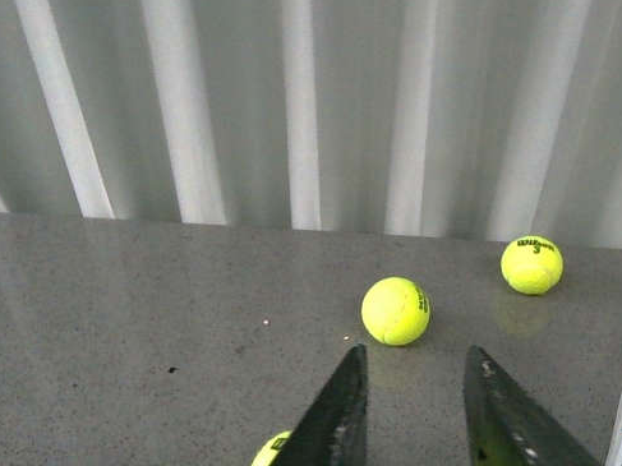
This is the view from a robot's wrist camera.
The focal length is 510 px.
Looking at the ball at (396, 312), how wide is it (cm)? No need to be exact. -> 6
